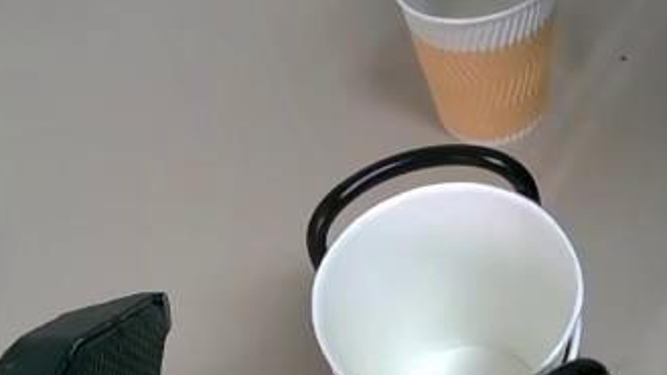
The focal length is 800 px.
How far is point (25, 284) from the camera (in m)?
0.399
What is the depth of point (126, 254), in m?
0.395
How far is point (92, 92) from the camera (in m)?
0.469
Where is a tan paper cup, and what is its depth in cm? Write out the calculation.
Pixel: (483, 43)
Edges: (410, 29), (554, 29)
Apparent size = 554 - 410 = 144 px
Real size ≈ 6.1 cm
Distance from the camera = focal length * real size / apparent size = 800 * 6.1 / 144 = 33.9 cm
